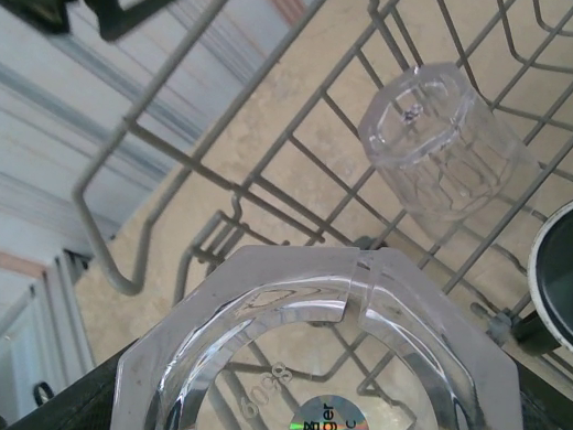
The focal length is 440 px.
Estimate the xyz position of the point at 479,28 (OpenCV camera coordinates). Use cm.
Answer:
(17.7, -17.1, 38.6)

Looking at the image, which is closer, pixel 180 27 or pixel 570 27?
pixel 570 27

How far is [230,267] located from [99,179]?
1.906 feet

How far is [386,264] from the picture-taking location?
93 mm

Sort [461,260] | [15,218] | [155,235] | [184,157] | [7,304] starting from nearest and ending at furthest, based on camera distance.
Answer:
[184,157] < [461,260] < [155,235] < [15,218] < [7,304]

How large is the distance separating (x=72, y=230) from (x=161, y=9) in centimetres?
45.9

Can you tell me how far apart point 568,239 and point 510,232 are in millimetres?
135

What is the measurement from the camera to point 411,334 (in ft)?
0.279

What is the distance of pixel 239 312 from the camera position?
0.298ft

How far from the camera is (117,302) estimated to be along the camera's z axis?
527 mm

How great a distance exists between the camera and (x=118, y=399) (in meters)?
0.078

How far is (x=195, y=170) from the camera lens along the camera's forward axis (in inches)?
8.15

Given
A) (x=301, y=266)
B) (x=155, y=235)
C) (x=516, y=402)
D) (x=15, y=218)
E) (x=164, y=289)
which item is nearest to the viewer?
(x=516, y=402)

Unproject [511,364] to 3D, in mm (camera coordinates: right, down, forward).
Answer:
(41, 27, 77)

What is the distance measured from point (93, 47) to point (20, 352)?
417mm

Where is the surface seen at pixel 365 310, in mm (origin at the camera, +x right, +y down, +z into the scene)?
(17, 20, 91)

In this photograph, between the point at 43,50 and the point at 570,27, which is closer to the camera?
the point at 570,27

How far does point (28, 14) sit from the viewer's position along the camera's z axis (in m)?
0.237

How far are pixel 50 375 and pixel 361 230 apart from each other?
0.435 meters

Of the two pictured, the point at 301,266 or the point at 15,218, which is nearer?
the point at 301,266

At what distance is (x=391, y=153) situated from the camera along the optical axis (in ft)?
0.757

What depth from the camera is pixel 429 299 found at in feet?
0.284

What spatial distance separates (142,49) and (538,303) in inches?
20.42
